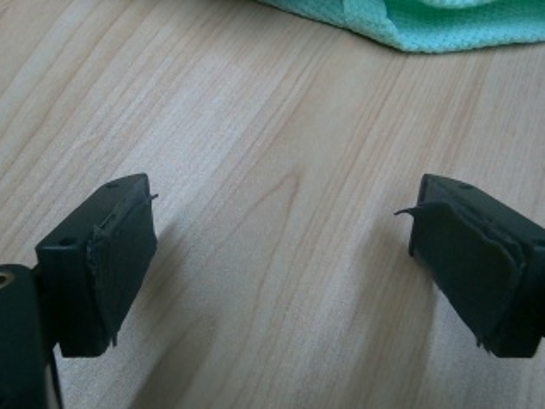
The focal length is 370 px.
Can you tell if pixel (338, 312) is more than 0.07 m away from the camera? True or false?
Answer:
true
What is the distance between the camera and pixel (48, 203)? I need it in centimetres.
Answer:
I'd say 10.7 cm.
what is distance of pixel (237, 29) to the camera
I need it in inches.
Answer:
Roughly 5.6 in.
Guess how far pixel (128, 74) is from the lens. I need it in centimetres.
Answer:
It's roughly 13.0 cm from the lens.
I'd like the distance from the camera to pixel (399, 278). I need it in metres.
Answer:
Around 0.103 m.
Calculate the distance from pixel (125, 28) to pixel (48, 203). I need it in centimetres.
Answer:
Looks like 7.6 cm.
